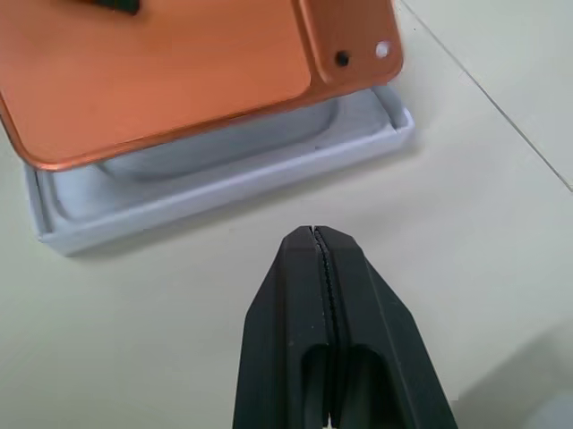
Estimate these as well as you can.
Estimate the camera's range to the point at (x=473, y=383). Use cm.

16 centimetres

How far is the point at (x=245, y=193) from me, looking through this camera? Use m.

0.18 metres

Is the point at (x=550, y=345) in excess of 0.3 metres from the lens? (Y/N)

N

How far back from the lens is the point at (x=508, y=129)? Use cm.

22 centimetres

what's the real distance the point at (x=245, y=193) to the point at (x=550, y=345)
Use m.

0.17 metres

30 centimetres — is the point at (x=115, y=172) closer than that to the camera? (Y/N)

Y

